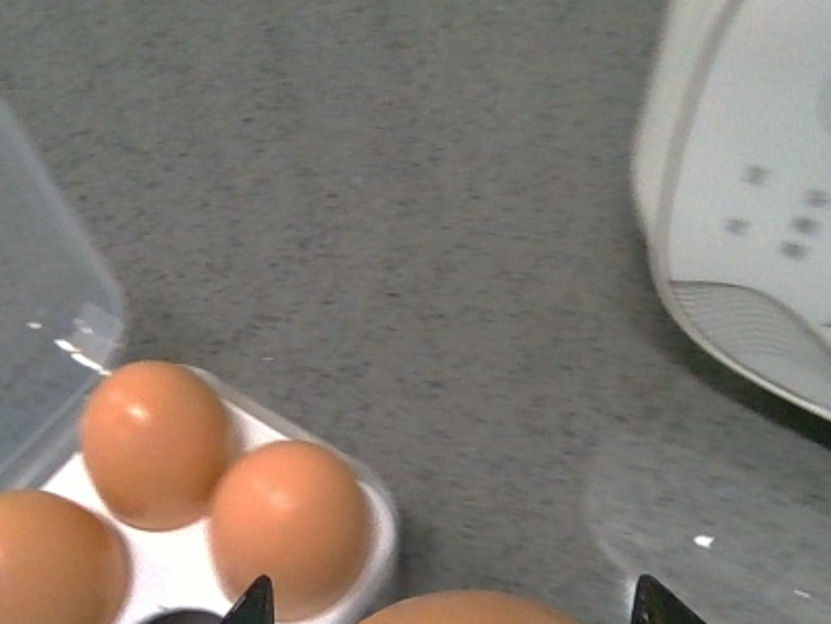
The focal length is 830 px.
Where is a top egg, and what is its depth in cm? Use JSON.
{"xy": [154, 427], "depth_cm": 21.5}
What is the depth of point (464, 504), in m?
0.256
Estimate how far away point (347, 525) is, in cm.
20.3
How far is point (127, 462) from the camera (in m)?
0.215
